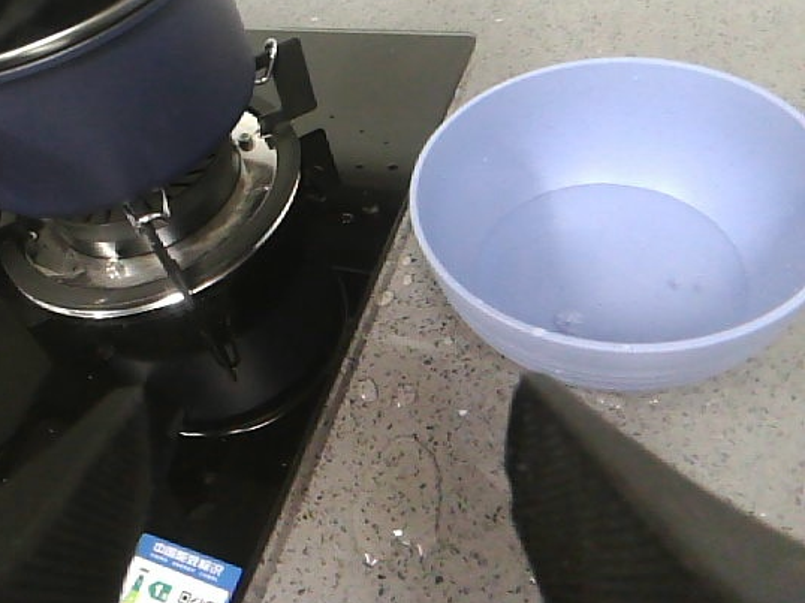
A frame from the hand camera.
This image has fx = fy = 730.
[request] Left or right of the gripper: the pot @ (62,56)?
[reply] Left
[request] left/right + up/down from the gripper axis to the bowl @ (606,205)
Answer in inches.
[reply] 5.0 inches to the right, 1.3 inches down
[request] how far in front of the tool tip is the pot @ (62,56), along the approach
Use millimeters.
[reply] 181 millimeters
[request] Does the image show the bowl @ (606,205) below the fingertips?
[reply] No
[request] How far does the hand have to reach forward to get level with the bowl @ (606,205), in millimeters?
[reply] 217 millimeters
